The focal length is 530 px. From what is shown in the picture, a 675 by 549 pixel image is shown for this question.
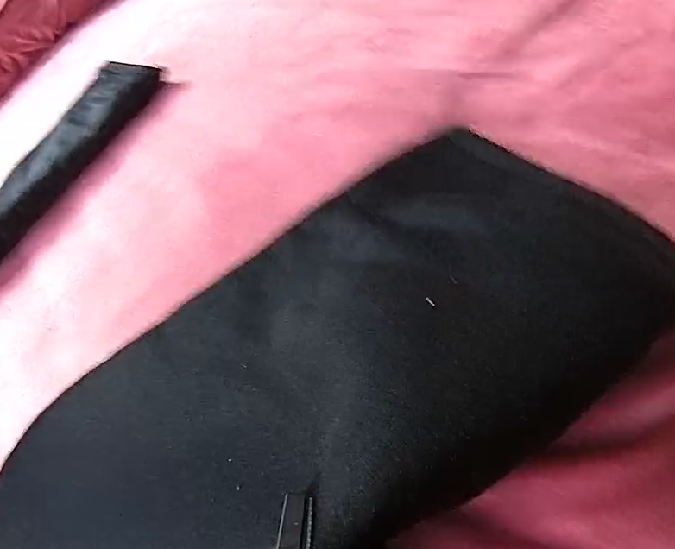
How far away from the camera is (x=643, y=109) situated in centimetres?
22.2

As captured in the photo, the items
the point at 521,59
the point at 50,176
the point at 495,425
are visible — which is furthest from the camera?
the point at 50,176

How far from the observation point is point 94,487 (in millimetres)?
160

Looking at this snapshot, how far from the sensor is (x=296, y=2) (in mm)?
445

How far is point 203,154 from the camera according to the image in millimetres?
335

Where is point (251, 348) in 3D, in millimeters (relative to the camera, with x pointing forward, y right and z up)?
(170, -28, -24)

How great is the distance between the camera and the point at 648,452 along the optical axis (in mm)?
135

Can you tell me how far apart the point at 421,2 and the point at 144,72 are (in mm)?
230

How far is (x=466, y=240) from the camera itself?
16.6 cm

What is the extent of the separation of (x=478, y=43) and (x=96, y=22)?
0.809 metres

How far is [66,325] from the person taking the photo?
0.949 ft

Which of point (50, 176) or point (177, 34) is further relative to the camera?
point (177, 34)

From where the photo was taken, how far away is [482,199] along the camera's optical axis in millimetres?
179

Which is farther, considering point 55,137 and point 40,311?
point 55,137

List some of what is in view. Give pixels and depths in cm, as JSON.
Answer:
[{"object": "pink cover", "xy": [633, 68], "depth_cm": 24.1}, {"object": "pants", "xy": [331, 353], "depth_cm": 15.4}]

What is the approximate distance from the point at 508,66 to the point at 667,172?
11.4cm

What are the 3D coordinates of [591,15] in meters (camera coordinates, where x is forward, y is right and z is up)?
(0.281, 0.157, 0.170)

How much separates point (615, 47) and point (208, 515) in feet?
1.004
